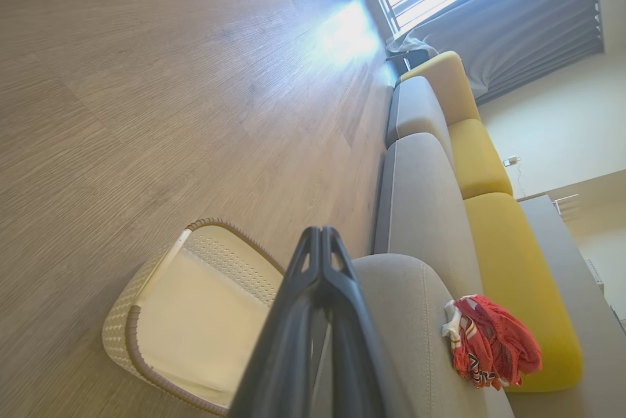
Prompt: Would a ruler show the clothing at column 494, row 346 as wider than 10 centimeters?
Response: Yes

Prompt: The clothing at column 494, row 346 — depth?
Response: 541 millimeters

